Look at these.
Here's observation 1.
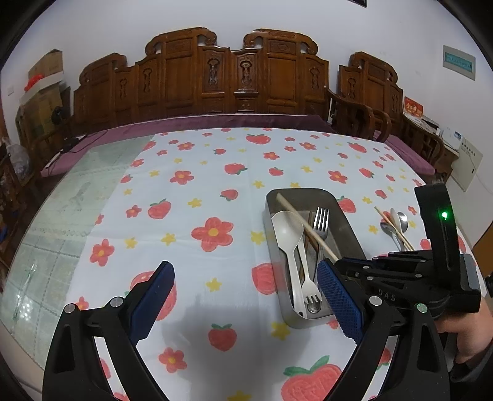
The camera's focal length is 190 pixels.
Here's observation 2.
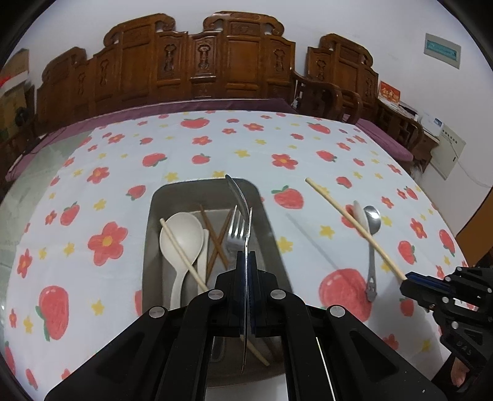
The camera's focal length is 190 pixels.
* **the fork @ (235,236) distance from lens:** 23cm
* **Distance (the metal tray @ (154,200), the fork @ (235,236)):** 11cm
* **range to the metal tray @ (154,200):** 20cm
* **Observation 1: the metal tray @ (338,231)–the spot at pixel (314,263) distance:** 7cm
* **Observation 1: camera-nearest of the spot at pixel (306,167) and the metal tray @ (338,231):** The metal tray @ (338,231)
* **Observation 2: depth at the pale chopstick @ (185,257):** 19cm
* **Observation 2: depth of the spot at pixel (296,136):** 46cm
